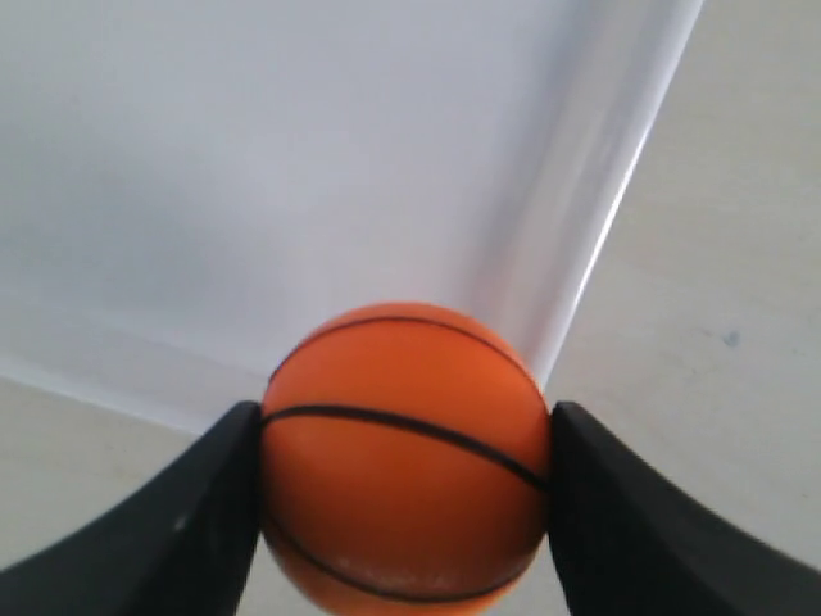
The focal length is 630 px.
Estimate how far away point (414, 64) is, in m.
0.16
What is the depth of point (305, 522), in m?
0.10
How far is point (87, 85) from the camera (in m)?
0.17
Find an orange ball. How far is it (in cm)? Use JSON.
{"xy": [406, 435], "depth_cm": 9.8}
